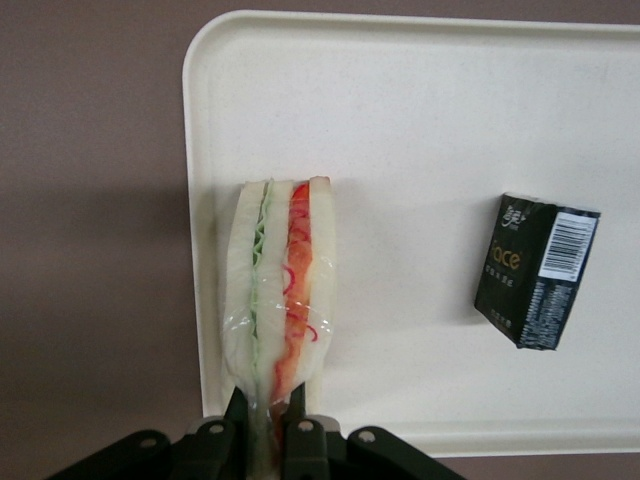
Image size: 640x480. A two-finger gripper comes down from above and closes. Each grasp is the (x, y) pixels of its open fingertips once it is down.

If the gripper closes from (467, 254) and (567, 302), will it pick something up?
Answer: Yes

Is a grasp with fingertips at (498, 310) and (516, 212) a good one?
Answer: No

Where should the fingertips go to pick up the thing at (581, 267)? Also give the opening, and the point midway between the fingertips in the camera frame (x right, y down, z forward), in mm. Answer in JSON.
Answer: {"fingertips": [[491, 334], [524, 184]], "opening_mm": 87, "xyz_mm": [103, 10, 215]}

